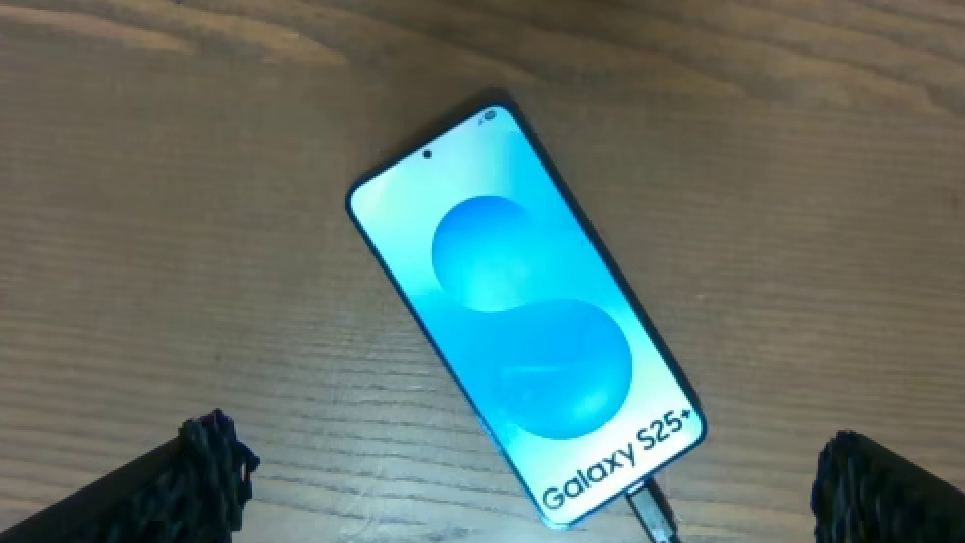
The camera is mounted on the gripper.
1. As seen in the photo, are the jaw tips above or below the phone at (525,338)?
below
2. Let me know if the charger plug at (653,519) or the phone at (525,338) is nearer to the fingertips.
the phone
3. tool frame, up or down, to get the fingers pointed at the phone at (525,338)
down
